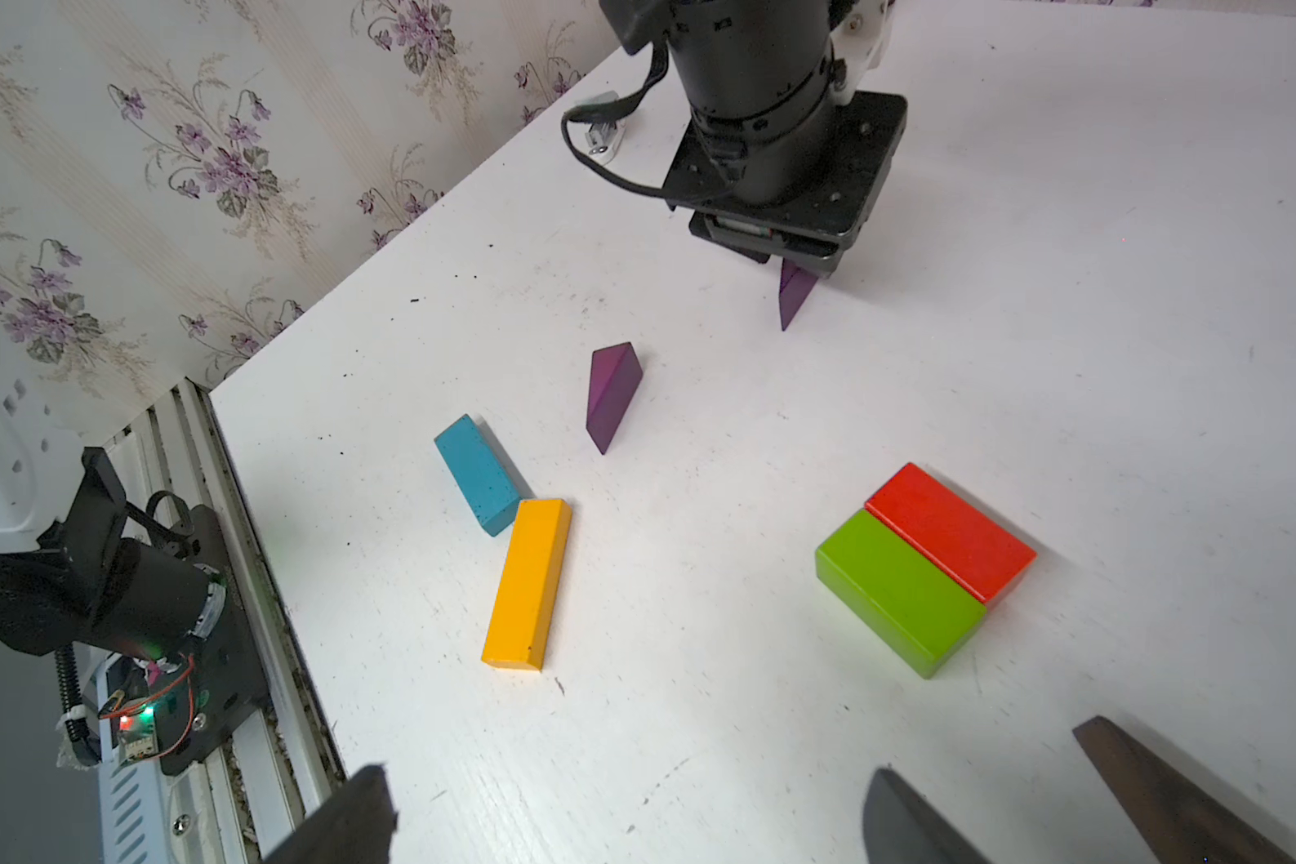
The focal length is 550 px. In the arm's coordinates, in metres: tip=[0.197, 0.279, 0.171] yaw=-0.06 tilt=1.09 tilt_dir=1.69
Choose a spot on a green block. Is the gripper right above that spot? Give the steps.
Green block: pixel (893, 586)
Going straight down, the gripper lands at: (744, 851)
Error right in the image ~ 0.075 m
Error up in the image ~ 0.085 m
Image right, in the arm's axes = (cos(yaw), sin(yaw)) = (cos(-0.06), sin(-0.06)) = (0.998, -0.060)
Image up, in the arm's axes = (-sin(yaw), cos(yaw)) = (0.060, 0.998)
Move = error right * image right + error up * image up = 0.075 * (0.998, -0.060) + 0.085 * (0.060, 0.998) = (0.080, 0.080) m
New position = tip + move = (0.197, 0.279) + (0.080, 0.080) = (0.277, 0.359) m
Length of the move = sqrt(0.080**2 + 0.080**2) = 0.113 m
Lined up (within 0.02 m)? 0.113 >= 0.02, so no
